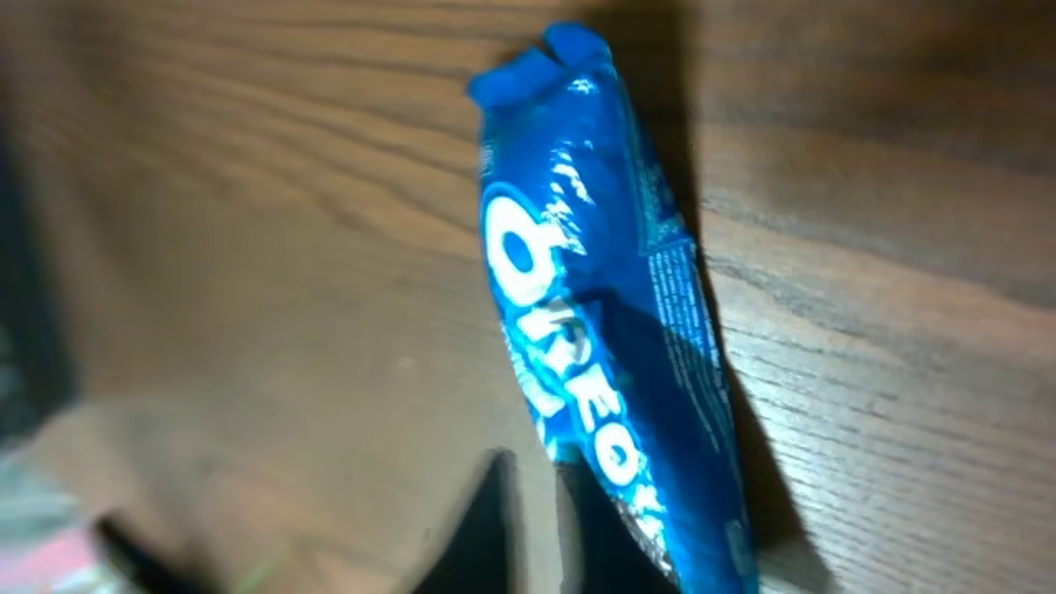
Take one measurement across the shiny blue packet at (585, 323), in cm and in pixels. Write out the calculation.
Actual size ≈ 5.3 cm
Edges: (507, 341), (703, 297)
Apparent size = √((703 - 507)² + (341 - 297)²) = 201 px
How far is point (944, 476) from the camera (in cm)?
13.1
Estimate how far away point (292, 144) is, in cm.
23.3
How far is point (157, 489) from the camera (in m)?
0.487
